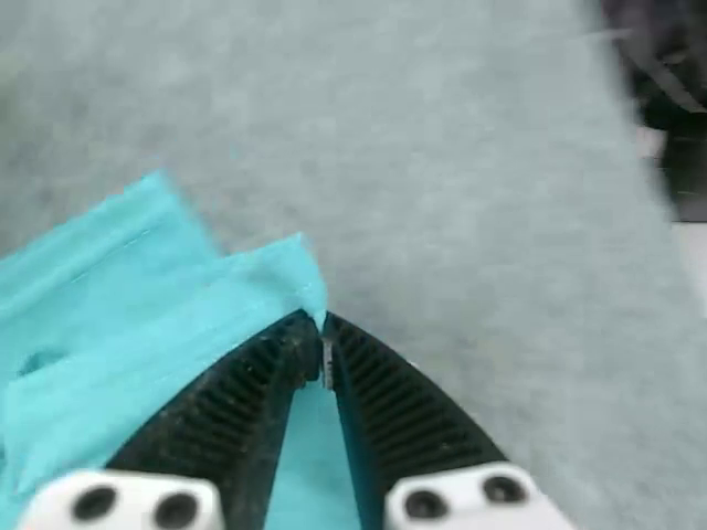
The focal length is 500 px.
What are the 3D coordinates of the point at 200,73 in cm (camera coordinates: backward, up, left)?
(-20.3, 7.5, 5.9)

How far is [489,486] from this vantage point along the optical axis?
78mm

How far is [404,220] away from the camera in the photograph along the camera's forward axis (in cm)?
24.5

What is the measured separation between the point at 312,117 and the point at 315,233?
0.168ft

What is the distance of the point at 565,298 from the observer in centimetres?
28.9

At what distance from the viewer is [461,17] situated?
24.6 cm

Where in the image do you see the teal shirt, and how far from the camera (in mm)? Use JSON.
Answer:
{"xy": [132, 287], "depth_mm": 185}

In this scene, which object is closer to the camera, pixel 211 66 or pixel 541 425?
pixel 211 66

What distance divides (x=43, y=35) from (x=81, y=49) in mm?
13

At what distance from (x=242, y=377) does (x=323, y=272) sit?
0.415ft

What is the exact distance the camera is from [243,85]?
210 millimetres

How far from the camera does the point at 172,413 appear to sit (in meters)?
0.095

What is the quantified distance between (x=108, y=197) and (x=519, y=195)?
200 mm

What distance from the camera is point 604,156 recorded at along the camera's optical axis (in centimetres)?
29.0

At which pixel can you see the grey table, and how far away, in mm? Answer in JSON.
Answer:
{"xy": [465, 144], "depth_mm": 254}

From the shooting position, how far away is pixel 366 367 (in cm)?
11.5

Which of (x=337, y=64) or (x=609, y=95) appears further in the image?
(x=609, y=95)

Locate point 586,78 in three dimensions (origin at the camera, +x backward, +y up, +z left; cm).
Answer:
(-27.9, 10.0, -13.2)

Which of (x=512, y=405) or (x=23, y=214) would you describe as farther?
(x=512, y=405)
